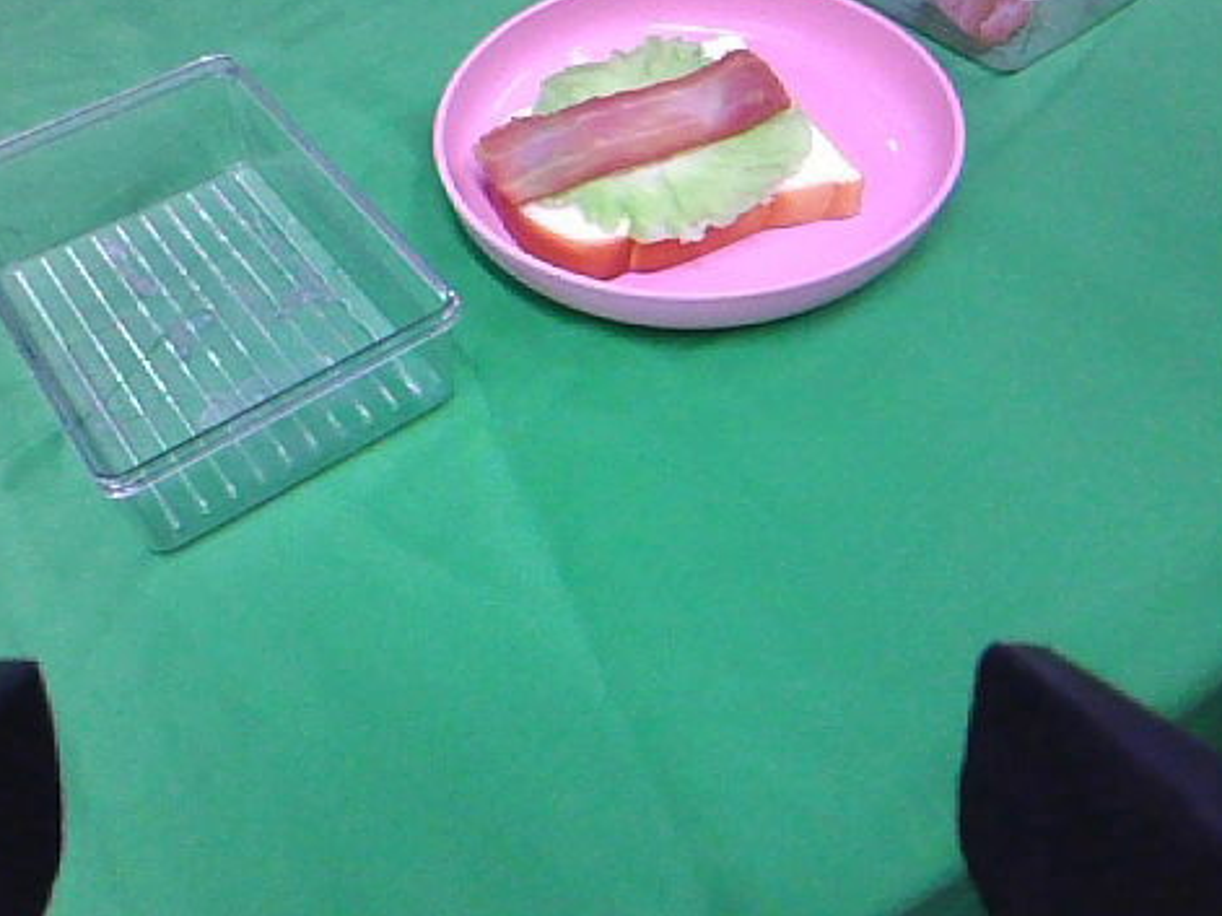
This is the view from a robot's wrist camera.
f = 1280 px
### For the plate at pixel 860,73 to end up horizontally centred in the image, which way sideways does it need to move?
left

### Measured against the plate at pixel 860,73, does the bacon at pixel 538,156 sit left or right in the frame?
left

